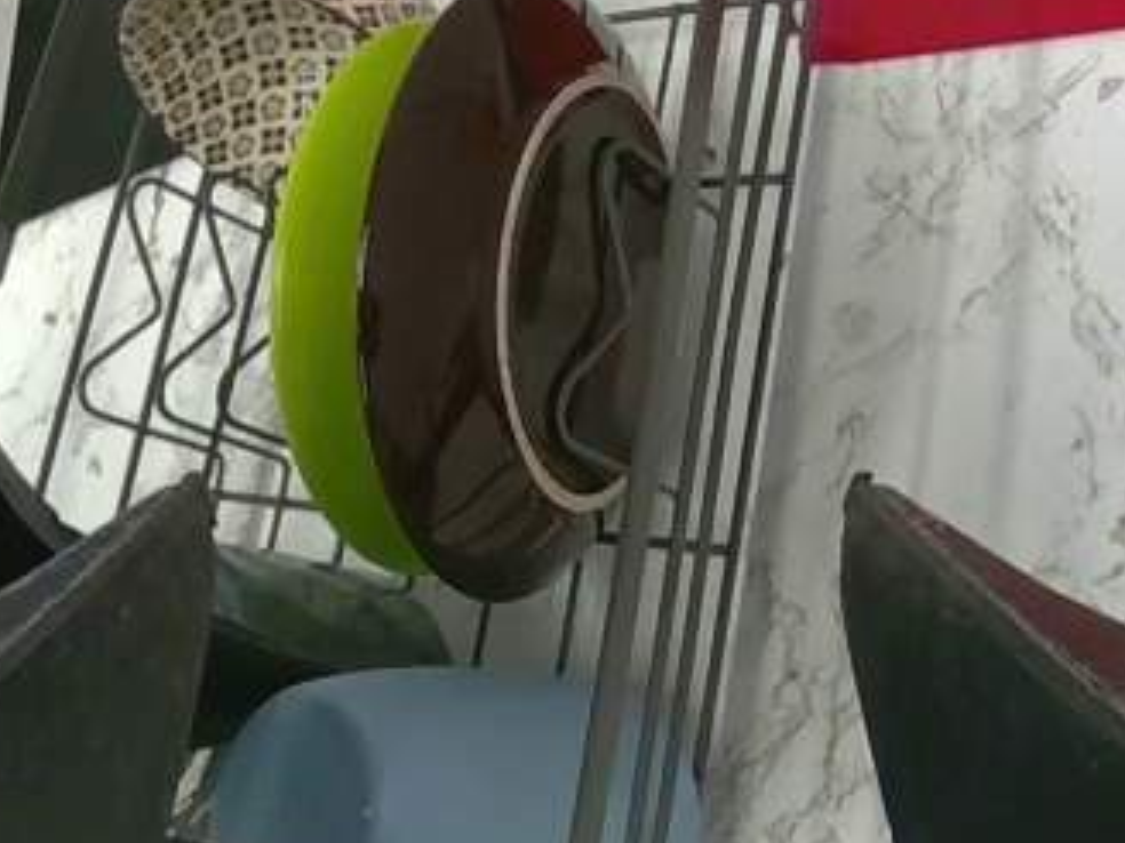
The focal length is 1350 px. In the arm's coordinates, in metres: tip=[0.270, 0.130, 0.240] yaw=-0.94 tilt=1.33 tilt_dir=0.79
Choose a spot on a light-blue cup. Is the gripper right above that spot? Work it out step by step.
Light-blue cup: at (423, 776)
Going straight down, the gripper lands at: (1043, 730)
Gap right in the image ≈ -0.098 m
Gap up in the image ≈ -0.014 m
Image right, in the arm's axes = (cos(yaw), sin(yaw)) = (cos(-0.94), sin(-0.94)) = (0.590, -0.808)
Image up, in the arm's axes = (-sin(yaw), cos(yaw)) = (0.808, 0.590)
Move = gap right × image right + gap up × image up = -0.098 × (0.590, -0.808) + (-0.014) × (0.808, 0.590) = (-0.069, 0.071) m
Target = tip + move = (0.270, 0.130) + (-0.069, 0.071) = (0.201, 0.201) m
Length of the move = √((-0.069)² + 0.071²) = 0.099 m
Lined up (within 0.02 m)? 0.099 ≥ 0.02, so no
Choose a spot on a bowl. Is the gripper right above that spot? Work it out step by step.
Bowl: at (330, 176)
Going straight down, the gripper lands at: (1043, 730)
Gap right in the image ≈ -0.105 m
Gap up in the image ≈ 0.117 m
Image right, in the arm's axes = (cos(yaw), sin(yaw)) = (cos(-0.94), sin(-0.94)) = (0.590, -0.808)
Image up, in the arm's axes = (-sin(yaw), cos(yaw)) = (0.808, 0.590)
Move = gap right × image right + gap up × image up = -0.105 × (0.590, -0.808) + 0.117 × (0.808, 0.590) = (0.033, 0.154) m
Target = tip + move = (0.270, 0.130) + (0.033, 0.154) = (0.303, 0.284) m
Length of the move = √(0.033² + 0.154²) = 0.157 m
Lined up (within 0.02 m)? 0.157 ≥ 0.02, so no
